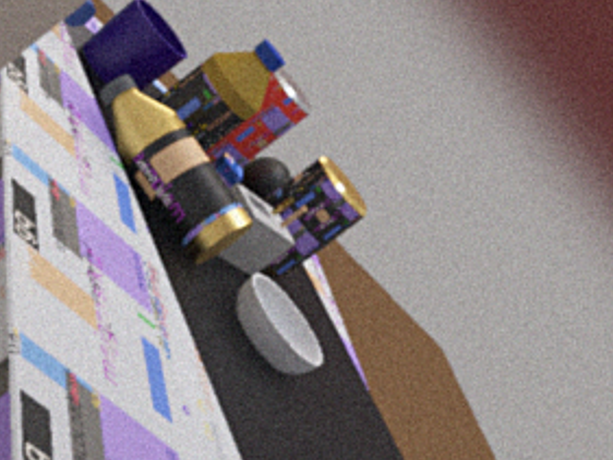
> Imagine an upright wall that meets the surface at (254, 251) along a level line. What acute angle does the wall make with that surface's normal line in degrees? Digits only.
90
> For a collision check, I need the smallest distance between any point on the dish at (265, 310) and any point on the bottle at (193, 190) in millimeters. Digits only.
32
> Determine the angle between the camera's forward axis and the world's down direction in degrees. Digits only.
79
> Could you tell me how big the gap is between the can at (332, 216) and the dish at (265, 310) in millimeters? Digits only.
110
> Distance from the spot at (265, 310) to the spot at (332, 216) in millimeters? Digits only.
204
